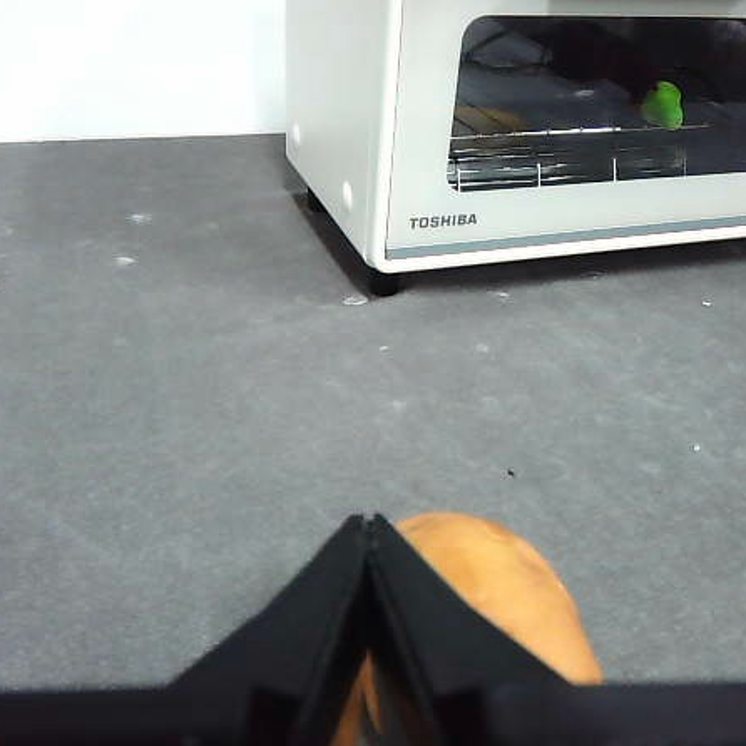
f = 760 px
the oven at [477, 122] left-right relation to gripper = right
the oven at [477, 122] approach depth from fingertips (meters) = 0.324
